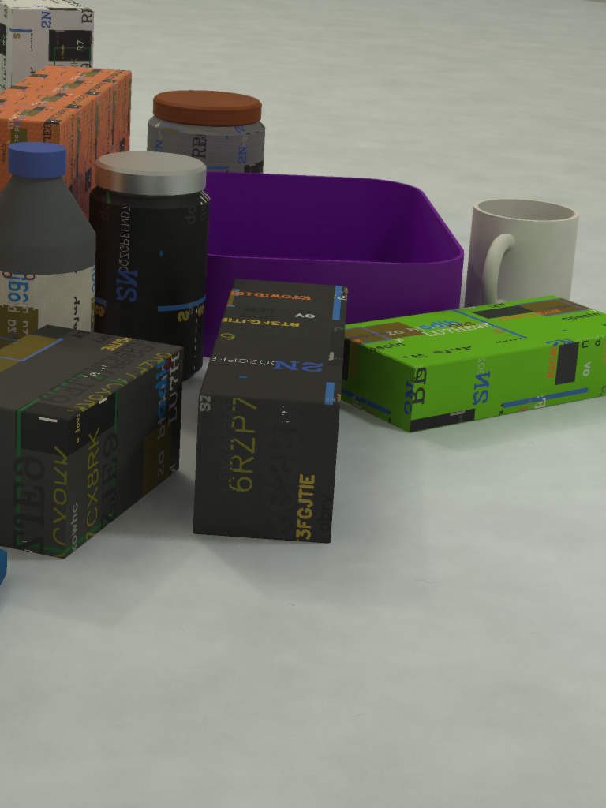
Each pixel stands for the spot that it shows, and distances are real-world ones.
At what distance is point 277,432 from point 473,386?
22.0 centimetres

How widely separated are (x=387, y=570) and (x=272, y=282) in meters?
0.254

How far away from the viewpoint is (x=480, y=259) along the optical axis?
1190mm

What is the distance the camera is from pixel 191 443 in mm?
956

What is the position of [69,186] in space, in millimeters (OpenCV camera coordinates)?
(-133, -124, 1028)

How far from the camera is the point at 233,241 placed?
134.7 centimetres

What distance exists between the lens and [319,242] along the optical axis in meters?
1.352

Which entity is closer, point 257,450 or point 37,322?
point 257,450

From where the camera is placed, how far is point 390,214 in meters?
1.341

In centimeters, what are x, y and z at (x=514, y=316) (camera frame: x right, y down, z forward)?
(12.8, -5.3, 109.2)

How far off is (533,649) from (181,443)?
277mm

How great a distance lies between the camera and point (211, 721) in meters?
0.669

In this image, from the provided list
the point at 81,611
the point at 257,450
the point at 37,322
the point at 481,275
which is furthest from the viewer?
the point at 481,275

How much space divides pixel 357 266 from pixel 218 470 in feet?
0.973

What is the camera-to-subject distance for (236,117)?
1339 mm

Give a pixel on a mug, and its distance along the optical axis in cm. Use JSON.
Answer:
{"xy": [520, 251], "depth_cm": 117.2}

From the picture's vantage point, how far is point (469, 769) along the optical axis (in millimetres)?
646

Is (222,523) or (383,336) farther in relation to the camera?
(383,336)
